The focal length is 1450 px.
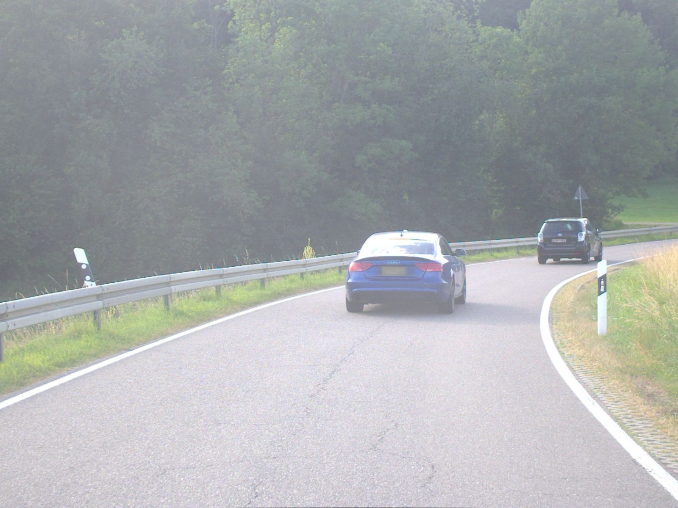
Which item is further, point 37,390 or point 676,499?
point 37,390

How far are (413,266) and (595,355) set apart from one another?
6419mm

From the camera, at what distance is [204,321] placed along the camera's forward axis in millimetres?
21930

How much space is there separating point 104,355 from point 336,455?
7327 mm

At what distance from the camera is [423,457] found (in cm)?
964

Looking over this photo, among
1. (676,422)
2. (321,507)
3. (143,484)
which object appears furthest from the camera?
(676,422)

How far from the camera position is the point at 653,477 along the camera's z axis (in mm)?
9042

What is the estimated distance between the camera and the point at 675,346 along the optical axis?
14.9 m

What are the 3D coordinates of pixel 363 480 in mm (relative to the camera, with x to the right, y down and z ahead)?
(147, 1364, 8806)

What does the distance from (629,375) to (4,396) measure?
245 inches

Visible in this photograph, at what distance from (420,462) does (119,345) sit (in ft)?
29.2

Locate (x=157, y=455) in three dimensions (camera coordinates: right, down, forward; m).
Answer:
(-1.20, 1.33, 9.61)

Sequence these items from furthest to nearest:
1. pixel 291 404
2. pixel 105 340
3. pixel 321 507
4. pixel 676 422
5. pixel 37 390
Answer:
pixel 105 340 > pixel 37 390 > pixel 291 404 > pixel 676 422 > pixel 321 507

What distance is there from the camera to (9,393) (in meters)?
13.1

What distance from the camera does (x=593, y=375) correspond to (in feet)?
49.4

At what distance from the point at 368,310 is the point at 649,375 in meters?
9.49

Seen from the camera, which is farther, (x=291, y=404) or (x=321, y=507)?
(x=291, y=404)

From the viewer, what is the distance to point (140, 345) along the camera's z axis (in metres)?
18.1

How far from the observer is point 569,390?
13.7 meters

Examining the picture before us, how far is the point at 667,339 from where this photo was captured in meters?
15.6

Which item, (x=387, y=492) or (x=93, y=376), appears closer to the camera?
(x=387, y=492)

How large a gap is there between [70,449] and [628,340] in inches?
388

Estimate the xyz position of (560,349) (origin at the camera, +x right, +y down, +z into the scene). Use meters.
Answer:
(2.72, 1.16, 17.76)
